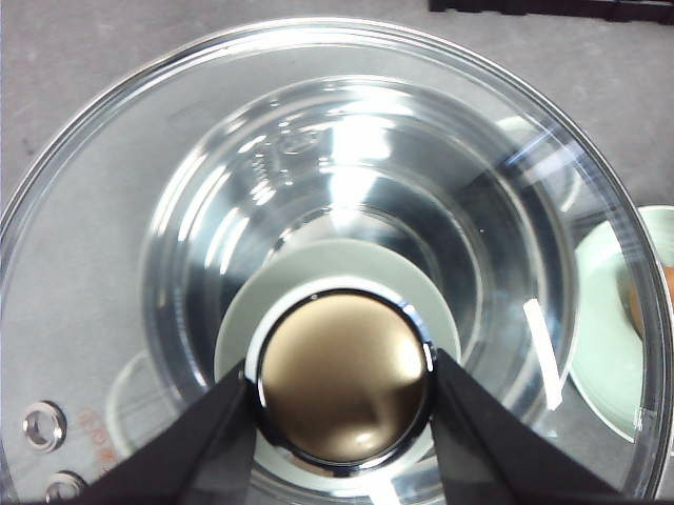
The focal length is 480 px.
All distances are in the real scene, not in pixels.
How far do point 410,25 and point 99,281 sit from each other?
0.36 m

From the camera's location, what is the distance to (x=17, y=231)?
0.536 ft

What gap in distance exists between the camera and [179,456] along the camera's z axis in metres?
0.08

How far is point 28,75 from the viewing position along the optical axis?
1.367 feet

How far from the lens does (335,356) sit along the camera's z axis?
0.11m

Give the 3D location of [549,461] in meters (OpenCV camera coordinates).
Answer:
(0.032, 0.033, 0.076)

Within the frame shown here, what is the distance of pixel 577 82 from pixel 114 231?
442mm

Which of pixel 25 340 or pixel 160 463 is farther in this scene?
pixel 25 340

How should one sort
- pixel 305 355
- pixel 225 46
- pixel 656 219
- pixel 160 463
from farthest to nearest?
1. pixel 656 219
2. pixel 225 46
3. pixel 305 355
4. pixel 160 463

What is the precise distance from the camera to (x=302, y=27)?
17.4cm

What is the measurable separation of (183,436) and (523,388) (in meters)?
0.21

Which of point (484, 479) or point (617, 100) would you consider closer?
point (484, 479)

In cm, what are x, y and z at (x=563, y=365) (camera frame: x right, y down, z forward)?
(10.3, 5.5, 23.3)

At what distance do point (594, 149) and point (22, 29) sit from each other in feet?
1.58

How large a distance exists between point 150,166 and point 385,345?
1.153 feet

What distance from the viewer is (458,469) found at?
0.09 metres

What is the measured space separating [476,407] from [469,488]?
0.01 metres

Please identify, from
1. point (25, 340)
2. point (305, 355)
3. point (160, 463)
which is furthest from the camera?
point (25, 340)

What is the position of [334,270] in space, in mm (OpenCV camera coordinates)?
(-4, 5, 127)

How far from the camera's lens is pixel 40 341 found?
1.269 ft

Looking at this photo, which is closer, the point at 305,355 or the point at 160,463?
the point at 160,463

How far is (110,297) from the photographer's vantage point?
403mm

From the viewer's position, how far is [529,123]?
0.621ft
